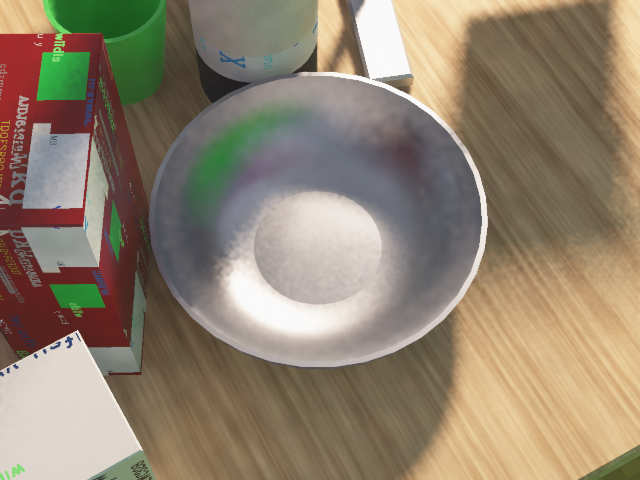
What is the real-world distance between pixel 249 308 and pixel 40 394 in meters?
0.198

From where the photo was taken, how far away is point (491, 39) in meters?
0.699

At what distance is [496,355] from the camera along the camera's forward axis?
0.595 metres

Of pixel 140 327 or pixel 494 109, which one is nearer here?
pixel 140 327

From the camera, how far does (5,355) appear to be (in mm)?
592

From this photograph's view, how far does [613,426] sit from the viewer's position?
0.577 m

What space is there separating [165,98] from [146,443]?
225 millimetres

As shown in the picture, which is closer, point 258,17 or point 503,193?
point 258,17

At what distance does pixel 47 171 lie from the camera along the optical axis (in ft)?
1.463

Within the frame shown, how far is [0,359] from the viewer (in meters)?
0.591

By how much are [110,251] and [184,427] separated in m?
0.126

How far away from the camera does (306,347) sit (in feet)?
1.900

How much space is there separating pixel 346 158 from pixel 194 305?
140 millimetres

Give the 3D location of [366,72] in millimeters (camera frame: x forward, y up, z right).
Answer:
(672, 106, 29)

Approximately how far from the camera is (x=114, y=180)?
509 mm

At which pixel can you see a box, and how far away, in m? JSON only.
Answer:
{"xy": [69, 203], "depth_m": 0.439}

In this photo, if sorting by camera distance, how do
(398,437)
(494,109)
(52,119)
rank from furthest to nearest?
(494,109) > (398,437) > (52,119)

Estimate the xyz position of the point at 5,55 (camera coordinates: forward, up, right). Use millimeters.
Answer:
(474, 82, -141)
